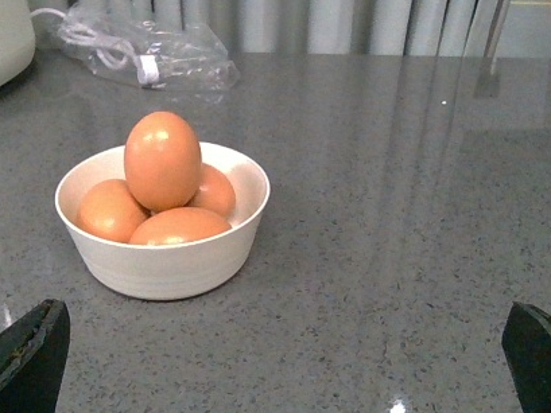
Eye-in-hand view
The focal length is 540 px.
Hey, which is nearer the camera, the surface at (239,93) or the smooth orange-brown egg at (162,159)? the smooth orange-brown egg at (162,159)
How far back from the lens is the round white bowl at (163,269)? 26 centimeters
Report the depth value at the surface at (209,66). 58 centimeters
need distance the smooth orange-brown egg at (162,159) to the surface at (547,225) 26 centimeters
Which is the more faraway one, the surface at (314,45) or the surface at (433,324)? the surface at (314,45)
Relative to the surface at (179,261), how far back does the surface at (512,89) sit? 35 centimeters
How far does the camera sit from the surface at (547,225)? 37 centimeters
